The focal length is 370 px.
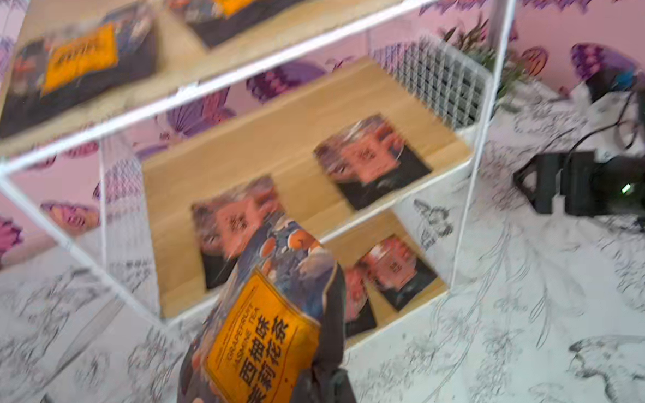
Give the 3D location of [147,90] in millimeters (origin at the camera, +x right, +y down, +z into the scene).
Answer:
(-79, -47, 164)

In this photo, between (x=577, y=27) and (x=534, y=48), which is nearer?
(x=577, y=27)

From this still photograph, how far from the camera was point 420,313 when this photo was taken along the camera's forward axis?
509 mm

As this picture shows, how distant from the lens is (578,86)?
694 mm

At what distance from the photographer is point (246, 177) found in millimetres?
356

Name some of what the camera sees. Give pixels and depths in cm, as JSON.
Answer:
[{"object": "orange-label tea bag", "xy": [255, 356], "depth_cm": 10.5}]

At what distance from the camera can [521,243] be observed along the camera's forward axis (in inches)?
21.34

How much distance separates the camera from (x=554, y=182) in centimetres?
39.0

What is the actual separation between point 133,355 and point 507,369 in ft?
1.654

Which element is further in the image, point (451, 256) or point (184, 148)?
point (451, 256)

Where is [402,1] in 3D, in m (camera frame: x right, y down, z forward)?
(0.043, -0.101, 0.192)

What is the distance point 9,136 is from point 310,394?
0.164 meters

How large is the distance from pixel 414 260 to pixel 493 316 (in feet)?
0.398

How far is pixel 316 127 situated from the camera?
38.2 cm

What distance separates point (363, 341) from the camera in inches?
19.18

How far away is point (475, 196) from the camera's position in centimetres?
60.1

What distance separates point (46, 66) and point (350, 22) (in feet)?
0.529

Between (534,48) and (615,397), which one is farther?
(534,48)
